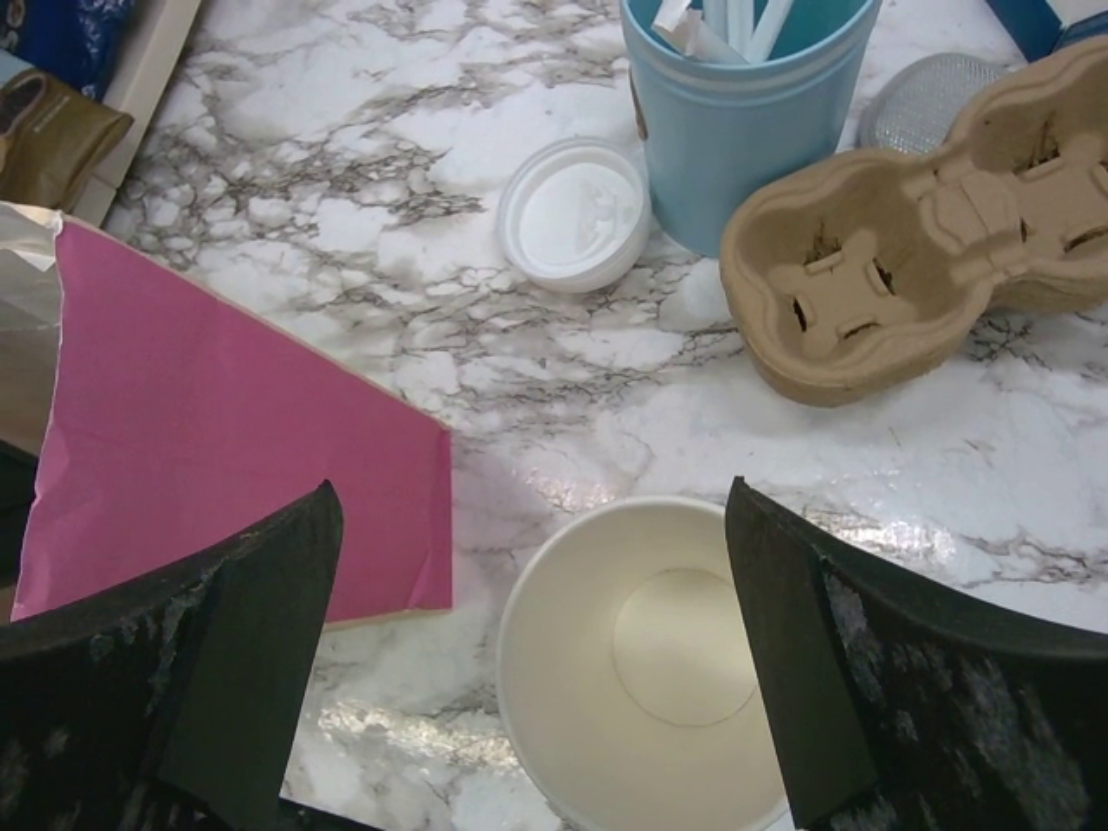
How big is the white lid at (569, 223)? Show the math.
Actual size ≈ 9.1 cm
Edge pixels: (525, 274), (627, 159)
Apparent size = √((627 - 525)² + (274 - 159)²) = 154 px
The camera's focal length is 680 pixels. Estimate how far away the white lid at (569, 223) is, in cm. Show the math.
Depth = focal length · actual size / apparent size = 680 · 9.1 / 154 = 40.2 cm
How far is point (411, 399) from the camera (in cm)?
42.9
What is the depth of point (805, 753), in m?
0.104
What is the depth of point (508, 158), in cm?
46.0
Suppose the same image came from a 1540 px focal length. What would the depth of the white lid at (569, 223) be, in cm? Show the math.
Depth = focal length · actual size / apparent size = 1540 · 9.1 / 154 = 91.0 cm
